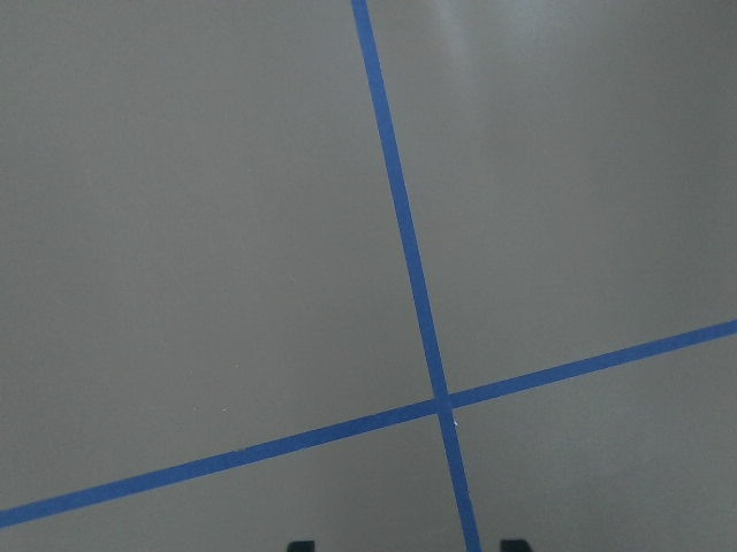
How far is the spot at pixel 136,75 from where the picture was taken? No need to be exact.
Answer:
33 cm
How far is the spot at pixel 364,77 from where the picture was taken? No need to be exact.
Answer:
36 cm
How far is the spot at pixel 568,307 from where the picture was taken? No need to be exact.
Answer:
38 cm
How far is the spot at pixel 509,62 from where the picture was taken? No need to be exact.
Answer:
37 cm
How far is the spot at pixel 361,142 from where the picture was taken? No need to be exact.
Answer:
35 cm
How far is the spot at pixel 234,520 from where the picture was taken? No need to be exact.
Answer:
34 cm
